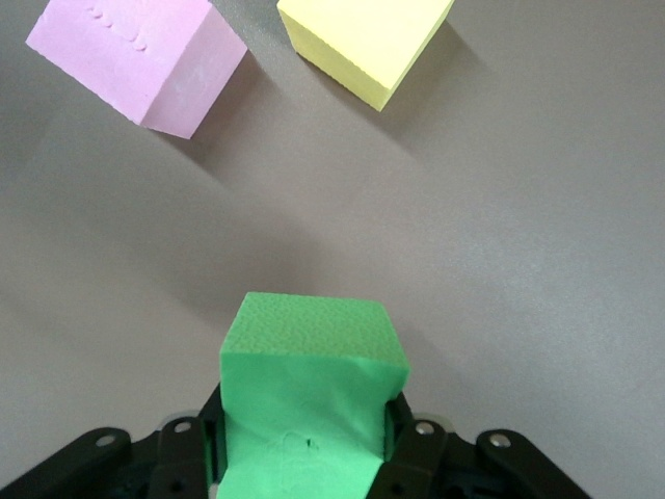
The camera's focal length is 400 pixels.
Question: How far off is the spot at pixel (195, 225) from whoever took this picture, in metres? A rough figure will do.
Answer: 0.25 m.

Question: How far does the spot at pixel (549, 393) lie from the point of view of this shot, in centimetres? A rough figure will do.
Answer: 26 cm.

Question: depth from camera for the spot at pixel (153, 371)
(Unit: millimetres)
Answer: 267 mm.

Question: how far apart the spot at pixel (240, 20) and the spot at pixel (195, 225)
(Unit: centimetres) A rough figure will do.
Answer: 12 cm.

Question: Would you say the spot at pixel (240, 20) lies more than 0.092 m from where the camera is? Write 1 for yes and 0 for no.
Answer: 1

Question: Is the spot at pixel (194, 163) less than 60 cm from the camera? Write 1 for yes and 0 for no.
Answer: 1

